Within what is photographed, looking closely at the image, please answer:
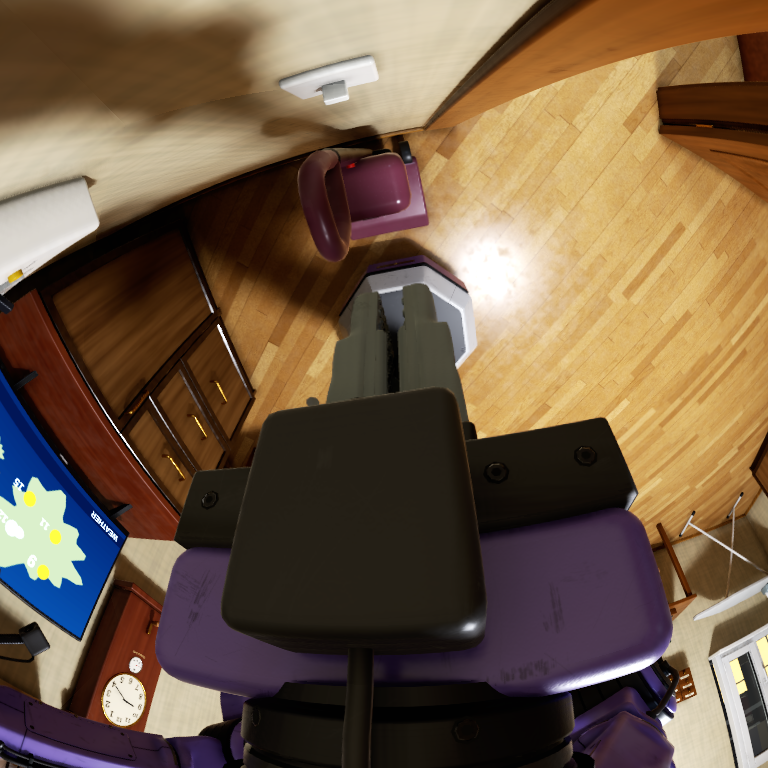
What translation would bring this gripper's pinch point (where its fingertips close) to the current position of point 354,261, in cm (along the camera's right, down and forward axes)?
(-12.2, -45.4, 129.8)

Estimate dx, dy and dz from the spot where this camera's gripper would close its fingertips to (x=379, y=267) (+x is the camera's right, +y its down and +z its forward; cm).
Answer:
(-2.2, -39.3, 118.5)

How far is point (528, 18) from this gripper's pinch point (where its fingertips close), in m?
0.239

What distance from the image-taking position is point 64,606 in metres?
0.687

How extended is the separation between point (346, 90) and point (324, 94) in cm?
2.0

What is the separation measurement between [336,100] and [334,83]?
0.063 ft

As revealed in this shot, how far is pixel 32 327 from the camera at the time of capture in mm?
658

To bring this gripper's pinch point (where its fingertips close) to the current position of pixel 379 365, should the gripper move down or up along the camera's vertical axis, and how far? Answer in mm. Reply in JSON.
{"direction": "down", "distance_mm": 22}

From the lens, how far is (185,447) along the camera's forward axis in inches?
46.38

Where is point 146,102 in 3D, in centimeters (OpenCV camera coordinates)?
(-15.7, -18.6, 17.0)

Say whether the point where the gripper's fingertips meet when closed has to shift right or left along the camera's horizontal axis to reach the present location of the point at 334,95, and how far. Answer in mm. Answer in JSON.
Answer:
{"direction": "left", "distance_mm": 48}

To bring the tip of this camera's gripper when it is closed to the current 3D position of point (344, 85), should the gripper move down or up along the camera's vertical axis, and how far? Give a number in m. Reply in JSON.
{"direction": "up", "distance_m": 0.231}

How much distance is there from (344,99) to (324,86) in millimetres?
24

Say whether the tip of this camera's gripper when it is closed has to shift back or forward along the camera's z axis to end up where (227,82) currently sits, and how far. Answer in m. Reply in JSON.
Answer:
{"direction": "forward", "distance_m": 0.044}

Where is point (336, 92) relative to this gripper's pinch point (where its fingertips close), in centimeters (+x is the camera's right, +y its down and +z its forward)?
(-4.6, -22.4, 10.7)

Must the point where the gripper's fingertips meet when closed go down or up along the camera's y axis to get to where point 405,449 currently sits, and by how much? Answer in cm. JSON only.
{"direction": "down", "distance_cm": 3.6}

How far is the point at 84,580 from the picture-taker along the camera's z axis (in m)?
0.795

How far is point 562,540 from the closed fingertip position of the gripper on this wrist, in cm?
11.7

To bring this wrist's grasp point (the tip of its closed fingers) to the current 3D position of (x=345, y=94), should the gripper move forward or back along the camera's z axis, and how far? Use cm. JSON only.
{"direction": "forward", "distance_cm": 10.6}

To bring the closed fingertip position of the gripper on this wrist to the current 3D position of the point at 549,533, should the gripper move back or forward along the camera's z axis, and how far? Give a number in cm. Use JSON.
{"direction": "back", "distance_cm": 10.0}
